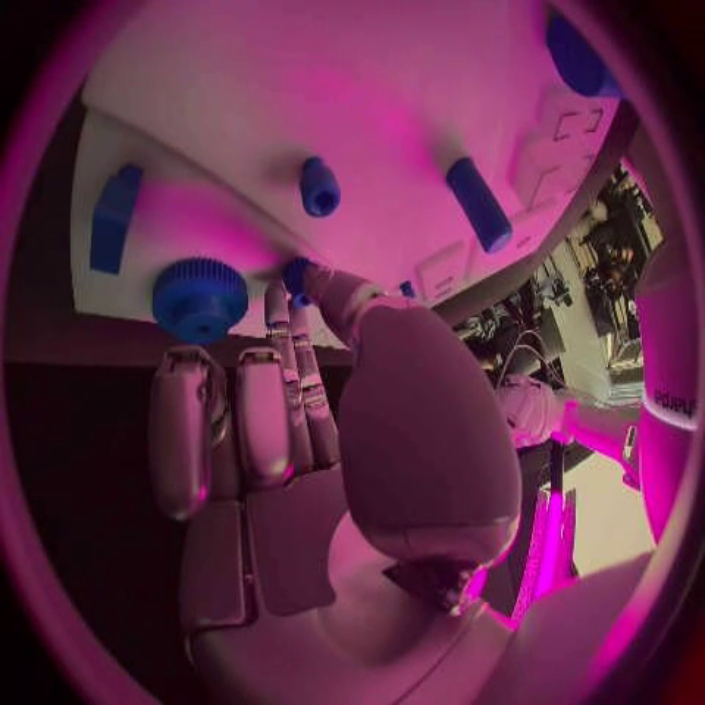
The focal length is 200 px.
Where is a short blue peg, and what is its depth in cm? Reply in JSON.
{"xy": [317, 185], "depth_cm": 5.4}
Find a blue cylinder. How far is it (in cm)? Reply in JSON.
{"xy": [481, 203], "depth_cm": 6.7}
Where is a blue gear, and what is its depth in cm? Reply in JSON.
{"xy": [199, 298], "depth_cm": 9.0}
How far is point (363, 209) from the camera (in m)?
0.089
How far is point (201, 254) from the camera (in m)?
0.083
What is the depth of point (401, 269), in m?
0.167
